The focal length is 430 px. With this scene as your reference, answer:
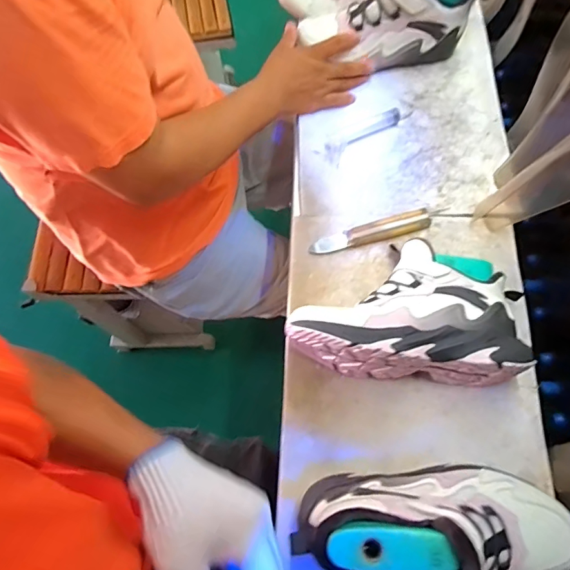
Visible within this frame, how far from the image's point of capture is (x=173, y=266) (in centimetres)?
71.6

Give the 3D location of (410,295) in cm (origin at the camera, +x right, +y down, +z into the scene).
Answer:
(13.9, 1.2, 47.6)

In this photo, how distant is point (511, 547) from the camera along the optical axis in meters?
0.385

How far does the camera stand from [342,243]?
0.566 meters

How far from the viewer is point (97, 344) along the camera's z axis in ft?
3.922

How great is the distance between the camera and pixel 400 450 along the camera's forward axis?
486 mm

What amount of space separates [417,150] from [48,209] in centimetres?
54.6

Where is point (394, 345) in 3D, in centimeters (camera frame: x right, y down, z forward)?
(10.8, 5.9, 42.2)

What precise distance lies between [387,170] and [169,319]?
0.749 metres

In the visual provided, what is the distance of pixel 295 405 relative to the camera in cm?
50.2

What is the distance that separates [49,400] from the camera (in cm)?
37.0

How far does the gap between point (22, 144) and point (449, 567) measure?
536 mm

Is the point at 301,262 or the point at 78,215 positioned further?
the point at 78,215

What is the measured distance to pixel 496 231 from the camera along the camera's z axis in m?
0.571

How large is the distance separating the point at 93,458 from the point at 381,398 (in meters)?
0.308

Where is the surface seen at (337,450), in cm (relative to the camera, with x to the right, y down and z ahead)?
(6.0, 18.9, 48.9)

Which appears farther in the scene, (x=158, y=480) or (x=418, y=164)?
(x=418, y=164)

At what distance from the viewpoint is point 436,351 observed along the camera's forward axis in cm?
43.8

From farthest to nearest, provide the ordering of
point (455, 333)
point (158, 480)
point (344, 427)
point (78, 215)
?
1. point (78, 215)
2. point (344, 427)
3. point (455, 333)
4. point (158, 480)

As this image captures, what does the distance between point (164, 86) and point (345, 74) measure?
26.7cm

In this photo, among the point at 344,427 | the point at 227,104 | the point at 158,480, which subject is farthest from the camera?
the point at 227,104

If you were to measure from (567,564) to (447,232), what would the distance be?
1.230 ft

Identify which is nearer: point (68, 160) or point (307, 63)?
point (68, 160)
